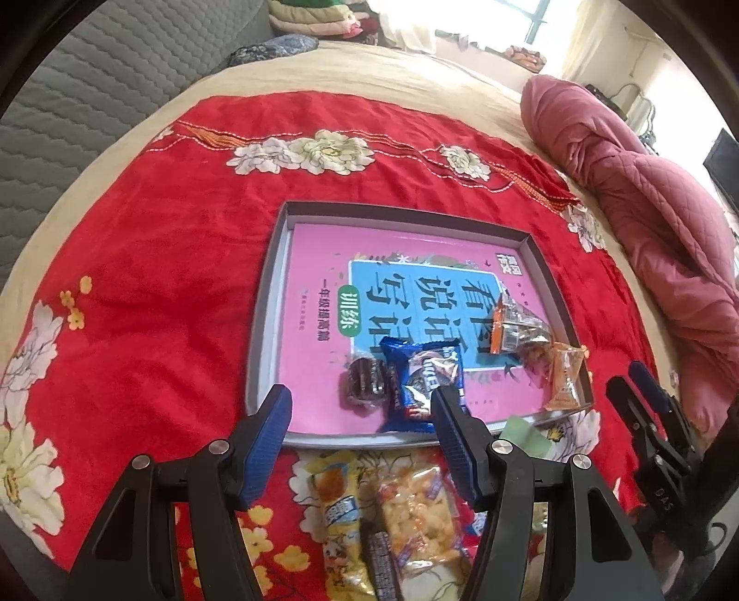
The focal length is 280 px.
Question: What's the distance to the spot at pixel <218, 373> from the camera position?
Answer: Around 7.8 inches.

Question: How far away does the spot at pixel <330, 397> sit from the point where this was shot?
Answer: Around 8.0 inches.

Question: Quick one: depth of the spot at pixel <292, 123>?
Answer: Around 15.5 inches.

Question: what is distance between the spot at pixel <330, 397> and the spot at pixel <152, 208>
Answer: Around 12.1 inches.

